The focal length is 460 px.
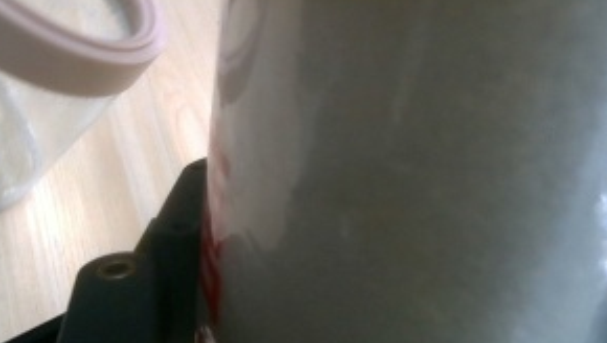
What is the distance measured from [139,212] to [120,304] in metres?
0.172

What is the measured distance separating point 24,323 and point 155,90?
175 mm

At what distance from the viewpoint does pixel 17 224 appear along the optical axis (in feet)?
0.568

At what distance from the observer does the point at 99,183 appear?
21.5 centimetres

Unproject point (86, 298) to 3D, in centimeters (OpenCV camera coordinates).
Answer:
(-3.1, 1.8, 6.3)

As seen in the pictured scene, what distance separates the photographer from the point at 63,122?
0.145 m

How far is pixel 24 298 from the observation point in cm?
16.0

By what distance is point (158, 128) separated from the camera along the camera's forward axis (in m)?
0.274

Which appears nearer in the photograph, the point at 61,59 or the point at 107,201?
the point at 61,59

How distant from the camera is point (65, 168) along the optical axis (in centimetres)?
20.5

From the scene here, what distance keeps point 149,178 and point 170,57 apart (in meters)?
0.126

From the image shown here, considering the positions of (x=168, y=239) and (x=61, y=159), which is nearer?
(x=168, y=239)

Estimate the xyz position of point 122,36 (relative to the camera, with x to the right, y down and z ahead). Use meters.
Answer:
(-0.055, -0.041, 0.133)

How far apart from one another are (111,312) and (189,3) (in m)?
0.399

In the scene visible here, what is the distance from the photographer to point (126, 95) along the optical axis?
268mm

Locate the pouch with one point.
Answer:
(463, 180)

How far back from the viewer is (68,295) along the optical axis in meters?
0.173
